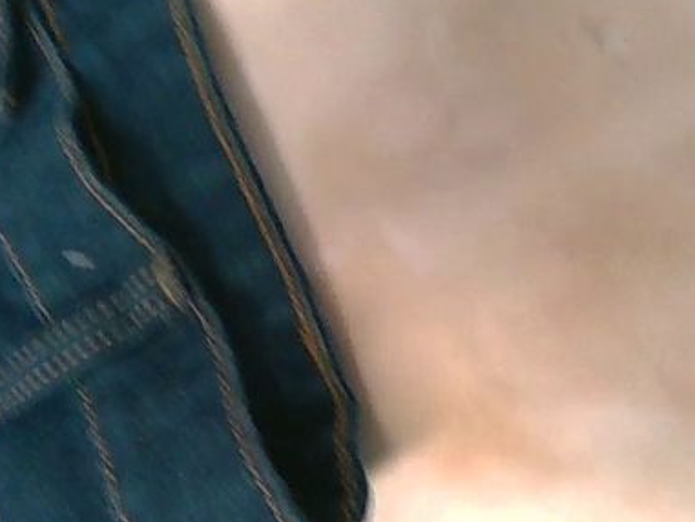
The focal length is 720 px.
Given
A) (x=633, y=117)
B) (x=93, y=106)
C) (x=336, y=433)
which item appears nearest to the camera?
(x=633, y=117)

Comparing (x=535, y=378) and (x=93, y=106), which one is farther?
(x=93, y=106)

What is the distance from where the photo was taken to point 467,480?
0.14m

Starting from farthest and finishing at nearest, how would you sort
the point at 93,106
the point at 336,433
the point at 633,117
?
the point at 93,106 → the point at 336,433 → the point at 633,117

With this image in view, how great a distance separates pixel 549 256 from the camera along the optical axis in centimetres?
13.0

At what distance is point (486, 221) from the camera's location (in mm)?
135

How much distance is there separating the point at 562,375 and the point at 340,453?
0.151 feet

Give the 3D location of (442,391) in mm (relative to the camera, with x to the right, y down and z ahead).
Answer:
(19, 26, 141)

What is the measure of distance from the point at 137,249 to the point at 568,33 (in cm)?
9.7

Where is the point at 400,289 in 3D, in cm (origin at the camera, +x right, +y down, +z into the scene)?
(1.1, 0.6, 14.4)

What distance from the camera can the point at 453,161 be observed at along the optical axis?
0.452 feet

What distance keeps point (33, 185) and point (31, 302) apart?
0.091 ft

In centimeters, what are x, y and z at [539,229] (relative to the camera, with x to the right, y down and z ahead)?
(3.5, -0.6, 13.1)

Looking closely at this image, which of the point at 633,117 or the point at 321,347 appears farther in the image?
the point at 321,347

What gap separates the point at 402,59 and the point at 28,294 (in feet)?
0.34

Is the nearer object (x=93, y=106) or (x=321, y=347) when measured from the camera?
(x=321, y=347)

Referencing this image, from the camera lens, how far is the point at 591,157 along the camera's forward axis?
12.6 cm

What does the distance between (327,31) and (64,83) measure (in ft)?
0.22

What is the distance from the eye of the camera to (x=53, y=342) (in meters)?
0.17

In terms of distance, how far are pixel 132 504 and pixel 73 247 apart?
6.0 cm

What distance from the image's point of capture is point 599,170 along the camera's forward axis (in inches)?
4.94

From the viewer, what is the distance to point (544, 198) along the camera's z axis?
0.13 meters

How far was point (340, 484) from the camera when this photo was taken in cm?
13.8
